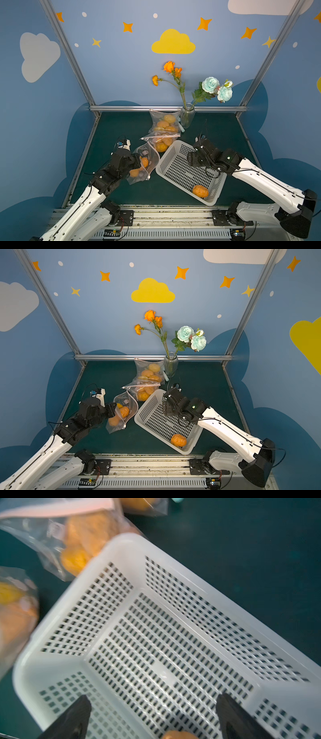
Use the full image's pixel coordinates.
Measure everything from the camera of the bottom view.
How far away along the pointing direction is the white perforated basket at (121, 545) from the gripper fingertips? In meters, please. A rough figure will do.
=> 0.19
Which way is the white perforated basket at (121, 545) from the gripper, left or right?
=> left
